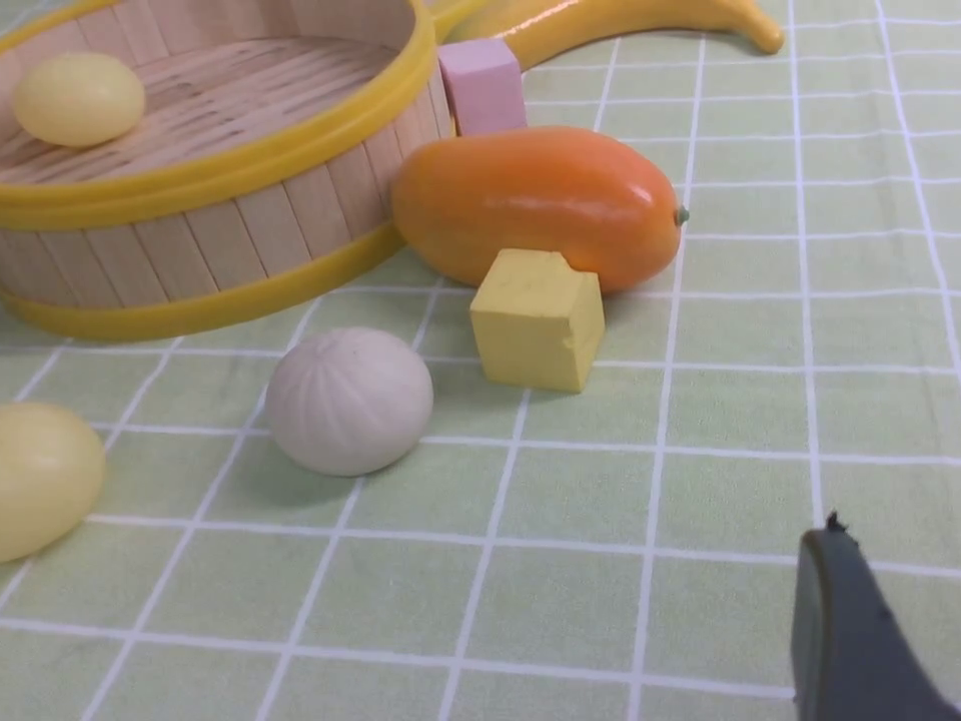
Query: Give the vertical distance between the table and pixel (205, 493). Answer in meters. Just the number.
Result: 0.000
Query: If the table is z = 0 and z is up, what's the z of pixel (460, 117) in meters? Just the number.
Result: 0.019
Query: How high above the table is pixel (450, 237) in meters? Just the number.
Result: 0.030
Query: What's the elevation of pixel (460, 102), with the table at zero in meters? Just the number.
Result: 0.026
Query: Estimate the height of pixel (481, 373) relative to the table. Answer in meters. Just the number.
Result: 0.000
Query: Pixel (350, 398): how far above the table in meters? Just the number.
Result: 0.032
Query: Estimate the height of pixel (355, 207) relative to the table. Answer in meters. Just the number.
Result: 0.030
